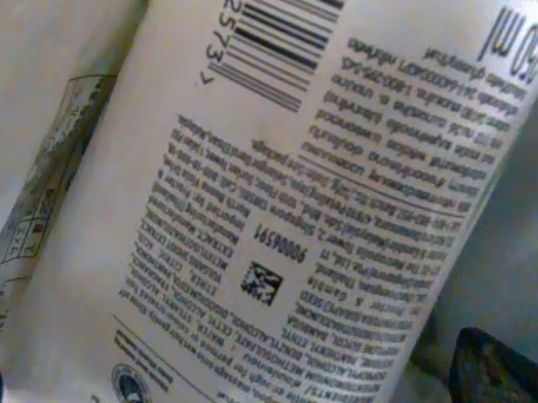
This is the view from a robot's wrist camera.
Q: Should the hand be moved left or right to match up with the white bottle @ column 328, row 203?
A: right
